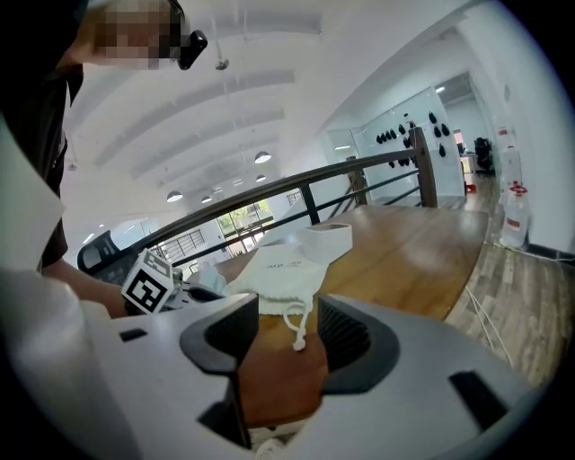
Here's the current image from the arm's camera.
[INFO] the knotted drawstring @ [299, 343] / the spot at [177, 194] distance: 4.86m
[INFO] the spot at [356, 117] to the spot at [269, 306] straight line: 4.62m
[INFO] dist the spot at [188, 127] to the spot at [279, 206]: 5.89m
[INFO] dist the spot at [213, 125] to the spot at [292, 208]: 3.41m
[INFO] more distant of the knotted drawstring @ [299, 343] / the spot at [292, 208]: the spot at [292, 208]
